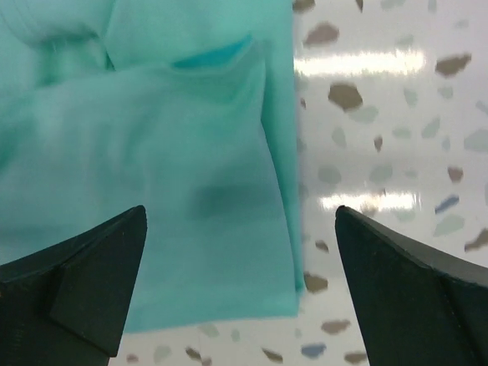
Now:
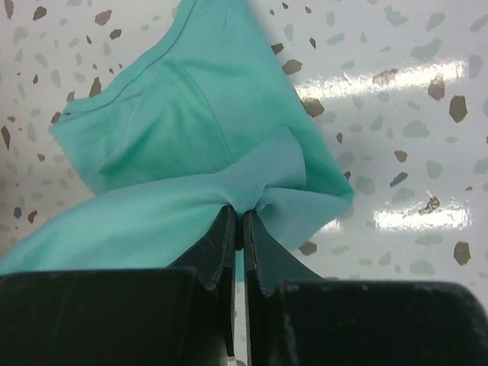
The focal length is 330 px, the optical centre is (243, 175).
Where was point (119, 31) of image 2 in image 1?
out of view
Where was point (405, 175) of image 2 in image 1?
[456, 199]
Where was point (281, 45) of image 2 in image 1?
[311, 0]
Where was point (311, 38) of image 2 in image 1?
out of view
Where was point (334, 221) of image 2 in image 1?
hidden
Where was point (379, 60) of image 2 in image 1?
[449, 40]
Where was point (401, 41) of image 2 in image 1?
[484, 15]
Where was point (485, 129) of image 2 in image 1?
out of view
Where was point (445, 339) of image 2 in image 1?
on the gripper
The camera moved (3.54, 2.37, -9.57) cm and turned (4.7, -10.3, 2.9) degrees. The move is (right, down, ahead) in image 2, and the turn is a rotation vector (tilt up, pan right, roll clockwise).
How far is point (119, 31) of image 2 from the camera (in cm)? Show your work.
Same point in image 1: out of view, so can't triangulate
Depth by eye: about 31.7 cm
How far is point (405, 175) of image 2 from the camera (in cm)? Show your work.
Same point in image 1: (456, 199)
Lens distortion: small
Without the rotation = (456, 199) rotated by (-4.7, 10.3, -2.9) degrees = (557, 218)
Shift in x = 557 - 405 = 152 px
Pixels from centre = 557 - 243 = 314 px
Depth = (focal length * move right - pixels from centre * move ahead) / shift = (330 * 3.54 - 314 * (-9.57)) / 152 = (1168.2 - (-3004.98)) / 152 = 4173.18 / 152 = 27.5 cm
